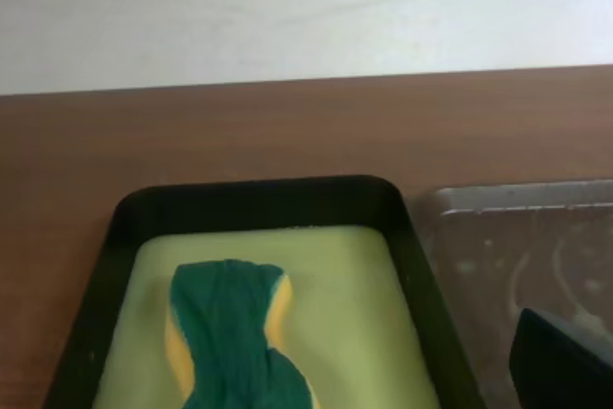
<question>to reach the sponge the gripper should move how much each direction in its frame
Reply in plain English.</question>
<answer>0 centimeters to the right, 13 centimeters down and 9 centimeters forward to reach the sponge.</answer>
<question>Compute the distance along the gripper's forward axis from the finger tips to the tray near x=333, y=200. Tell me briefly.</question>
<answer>Something like 25 centimeters.</answer>
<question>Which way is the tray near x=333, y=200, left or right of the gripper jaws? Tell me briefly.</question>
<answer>Right, that's it.</answer>
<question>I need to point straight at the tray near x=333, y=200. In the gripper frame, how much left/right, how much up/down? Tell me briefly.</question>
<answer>Shift 6 centimeters to the right and 12 centimeters down.</answer>
